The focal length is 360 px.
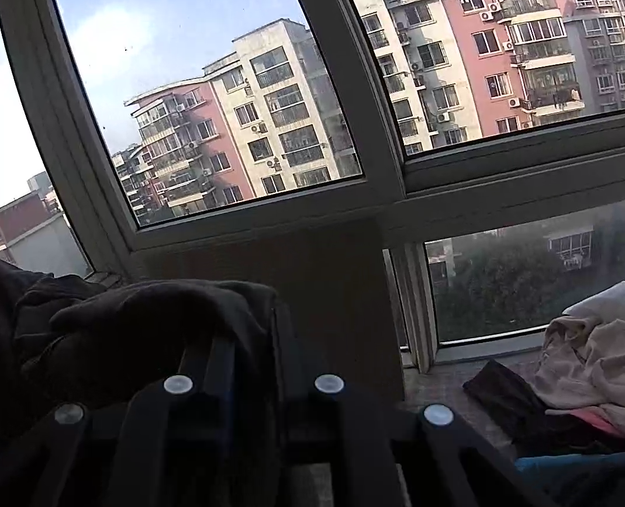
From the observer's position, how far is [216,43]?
568 millimetres

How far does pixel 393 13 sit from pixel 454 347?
69.8 cm

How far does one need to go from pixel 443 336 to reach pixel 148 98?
0.842m

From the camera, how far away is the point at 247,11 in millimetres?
523

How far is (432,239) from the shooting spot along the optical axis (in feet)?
2.003

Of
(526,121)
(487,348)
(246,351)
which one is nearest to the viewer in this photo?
(246,351)

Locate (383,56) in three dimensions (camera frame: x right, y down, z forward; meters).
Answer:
(0.129, -0.321, 0.530)

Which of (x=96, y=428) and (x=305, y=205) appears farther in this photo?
(x=305, y=205)

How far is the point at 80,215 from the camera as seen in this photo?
2.632 feet

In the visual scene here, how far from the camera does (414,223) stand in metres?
0.604

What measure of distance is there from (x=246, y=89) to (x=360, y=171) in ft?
0.842

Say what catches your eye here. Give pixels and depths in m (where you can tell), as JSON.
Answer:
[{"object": "wooden panel", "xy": [311, 275], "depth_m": 0.667}, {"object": "garment", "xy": [135, 316]}]

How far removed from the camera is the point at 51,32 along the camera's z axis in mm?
586

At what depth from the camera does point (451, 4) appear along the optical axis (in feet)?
1.476

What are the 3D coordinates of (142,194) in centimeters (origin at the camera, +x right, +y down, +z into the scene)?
(-40.3, -14.0, 78.6)

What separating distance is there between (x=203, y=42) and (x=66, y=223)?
637mm

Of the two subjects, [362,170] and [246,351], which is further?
[362,170]

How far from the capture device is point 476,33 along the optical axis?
0.466m
